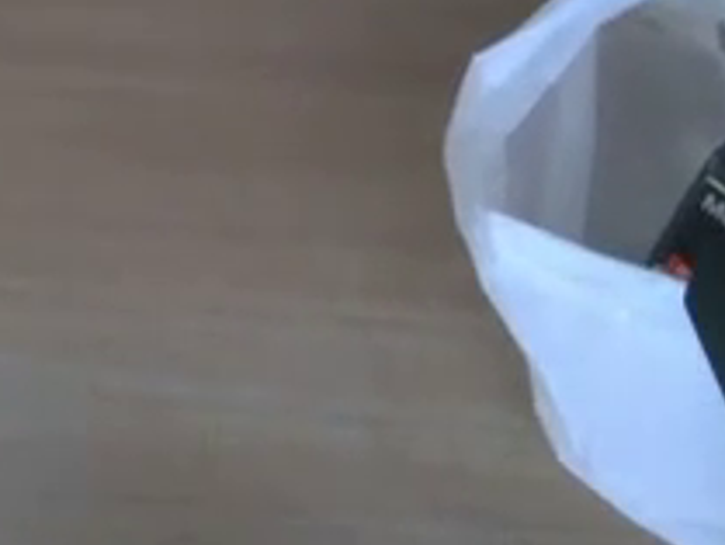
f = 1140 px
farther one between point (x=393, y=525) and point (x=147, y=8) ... Point (x=147, y=8)
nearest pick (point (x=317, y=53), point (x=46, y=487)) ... Point (x=46, y=487)
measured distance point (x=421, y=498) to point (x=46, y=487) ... 15 cm
